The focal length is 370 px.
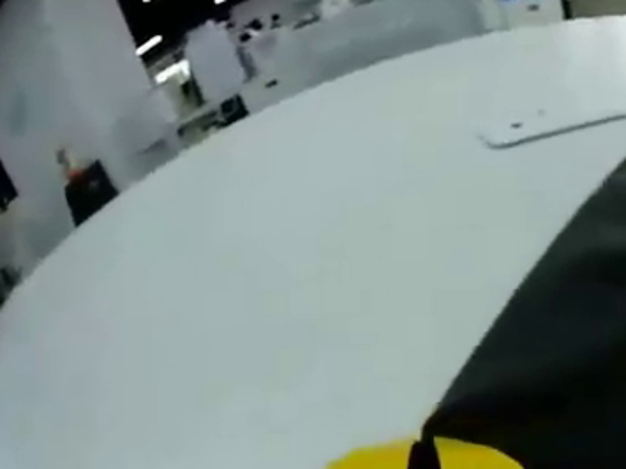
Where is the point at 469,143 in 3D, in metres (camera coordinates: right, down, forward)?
(0.124, -0.078, 0.283)

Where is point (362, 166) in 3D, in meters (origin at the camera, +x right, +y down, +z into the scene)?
(0.042, -0.061, 0.330)

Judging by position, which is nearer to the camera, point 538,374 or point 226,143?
point 538,374

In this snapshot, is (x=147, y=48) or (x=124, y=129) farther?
(x=147, y=48)

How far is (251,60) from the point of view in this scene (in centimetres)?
204.9

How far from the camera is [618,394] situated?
8.5 cm

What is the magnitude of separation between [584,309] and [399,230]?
5.08 inches

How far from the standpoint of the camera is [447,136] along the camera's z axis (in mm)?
309

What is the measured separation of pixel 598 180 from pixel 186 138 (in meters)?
2.629

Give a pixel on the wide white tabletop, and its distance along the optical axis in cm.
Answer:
[247, 325], 23.2 cm

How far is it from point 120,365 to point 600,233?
35.7cm

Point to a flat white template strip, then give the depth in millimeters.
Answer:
(600,119), 232 millimeters

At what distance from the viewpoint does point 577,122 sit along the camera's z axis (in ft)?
0.789

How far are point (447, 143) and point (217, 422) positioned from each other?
27.0 centimetres

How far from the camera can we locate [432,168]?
274mm

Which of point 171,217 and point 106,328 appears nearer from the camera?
point 106,328

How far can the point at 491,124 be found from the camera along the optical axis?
0.296 m

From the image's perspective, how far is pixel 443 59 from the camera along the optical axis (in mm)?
587

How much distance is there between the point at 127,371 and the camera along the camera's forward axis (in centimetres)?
27.0
